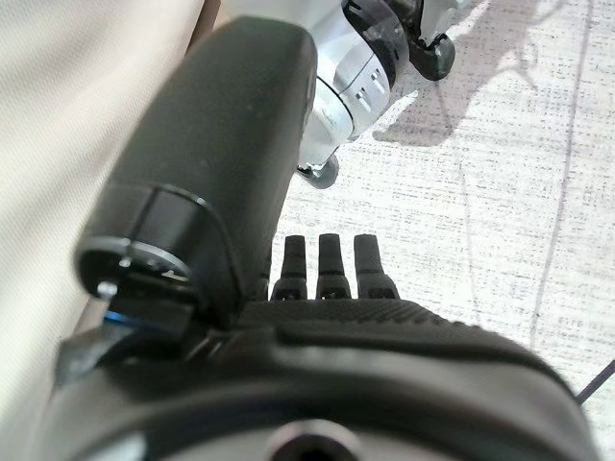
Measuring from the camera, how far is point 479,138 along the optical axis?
21.36 inches

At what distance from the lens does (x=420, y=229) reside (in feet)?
1.82

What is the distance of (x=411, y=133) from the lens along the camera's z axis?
0.56 metres

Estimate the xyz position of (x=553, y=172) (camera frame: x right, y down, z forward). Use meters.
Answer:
(0.485, -0.102, 0.519)

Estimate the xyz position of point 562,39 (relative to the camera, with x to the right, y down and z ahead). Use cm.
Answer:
(51.5, -35.0, 52.3)

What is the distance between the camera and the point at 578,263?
1.668 feet

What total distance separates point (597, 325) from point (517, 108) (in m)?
0.41

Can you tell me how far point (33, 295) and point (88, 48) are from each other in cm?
25.8

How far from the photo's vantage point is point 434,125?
55.6cm

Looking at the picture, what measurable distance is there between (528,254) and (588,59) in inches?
14.78

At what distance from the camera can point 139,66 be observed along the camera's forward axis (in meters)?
0.33

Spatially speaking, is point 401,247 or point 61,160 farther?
point 401,247

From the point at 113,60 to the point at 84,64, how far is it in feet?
0.10

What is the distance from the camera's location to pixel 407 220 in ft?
1.84

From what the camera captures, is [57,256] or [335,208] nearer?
[57,256]

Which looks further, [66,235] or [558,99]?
[558,99]

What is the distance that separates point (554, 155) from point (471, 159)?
0.14m

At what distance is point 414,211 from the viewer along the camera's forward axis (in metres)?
0.56

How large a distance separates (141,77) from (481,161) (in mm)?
571

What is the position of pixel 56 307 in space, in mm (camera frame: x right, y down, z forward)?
(-251, 87, 321)

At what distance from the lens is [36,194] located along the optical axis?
282 mm
